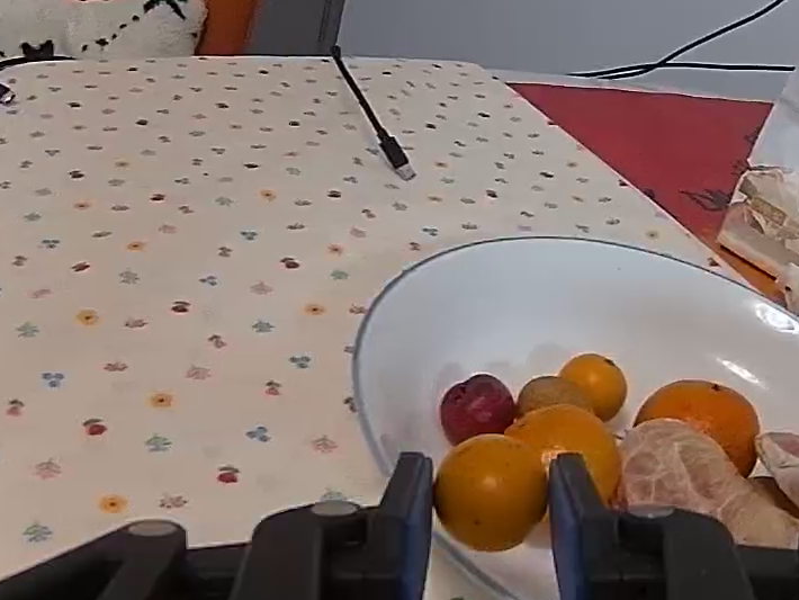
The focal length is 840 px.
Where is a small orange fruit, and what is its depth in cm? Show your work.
Position in the image: (594, 374)
Endpoints: (575, 357), (622, 406)
Apparent span = √((622 − 575)² + (406 − 357)²) = 68 px
Physical span ≈ 2.3 cm
Depth = focal length × physical span ÷ apparent span = 840 × 2.3 ÷ 68 = 28.4 cm
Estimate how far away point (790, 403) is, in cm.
31.3
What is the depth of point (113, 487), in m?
0.220
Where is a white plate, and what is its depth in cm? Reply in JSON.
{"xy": [506, 307], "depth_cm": 31.3}
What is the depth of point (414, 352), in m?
0.271
